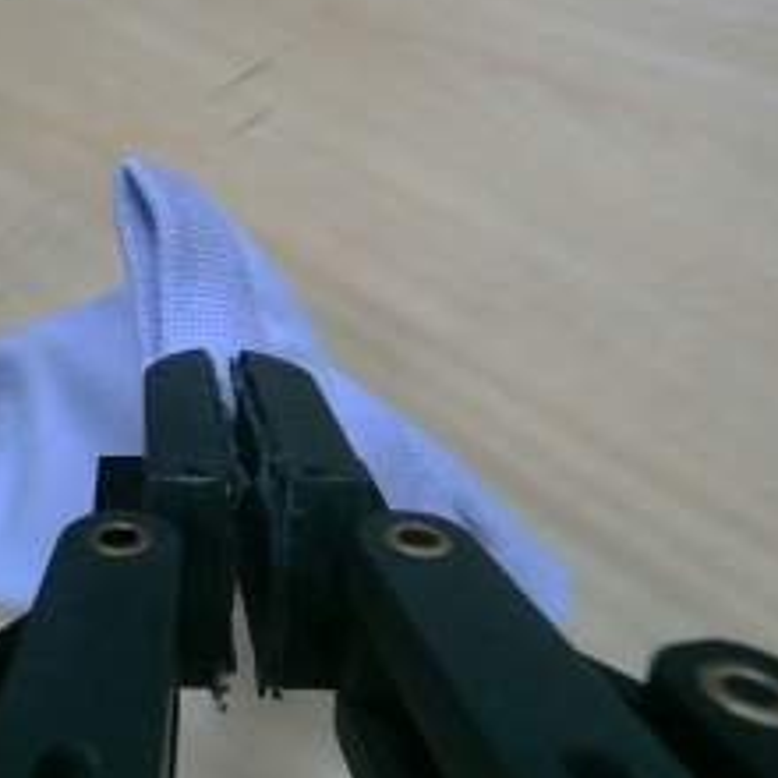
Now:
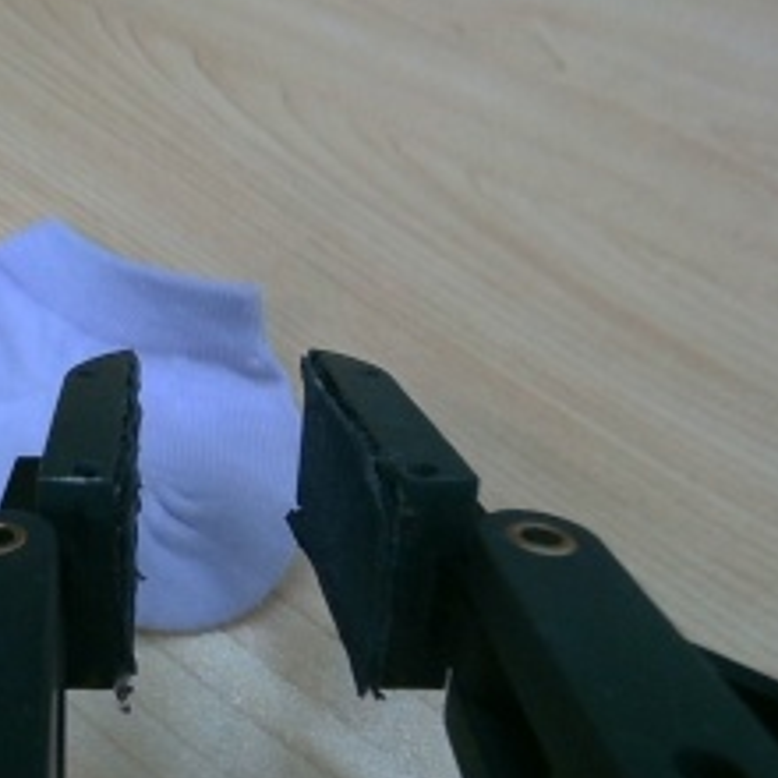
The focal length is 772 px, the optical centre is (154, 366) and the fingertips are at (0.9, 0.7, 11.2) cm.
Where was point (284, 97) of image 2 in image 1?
[652, 129]
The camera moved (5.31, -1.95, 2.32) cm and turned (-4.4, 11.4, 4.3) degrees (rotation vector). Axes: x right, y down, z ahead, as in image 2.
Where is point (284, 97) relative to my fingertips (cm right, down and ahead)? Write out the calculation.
In image 1: (652, 129)
Lens distortion: small
Corrected for the turn = (652, 129) rotated by (4.4, -11.4, -4.3) degrees = (448, 60)
Disparity in x = 448 - 284 = 164 px
Pixels from centre = 448 - 154 = 294 px
Depth = (focal length · move right - pixels from centre · move ahead) / disparity = (772 · 5.31 - 294 · 2.32) / 164 = (4099.32 - 682.08) / 164 = 3417.24 / 164 = 20.8 cm
Right of the camera = (x - centre x) · depth / focal length = (284 - 154) · 20.8 / 772 = 3.5 cm
Down from the camera = (y - centre y) · depth / focal length = (97 - 366) · 20.8 / 772 = -7.2 cm
From the fingertips = (right, down, depth) - fingertips = (3.5, -7.2, 20.8) - (0.9, 0.7, 11.2) = (2.6, -7.9, 9.6) cm
If I closed now, would that point be between the fingertips? no
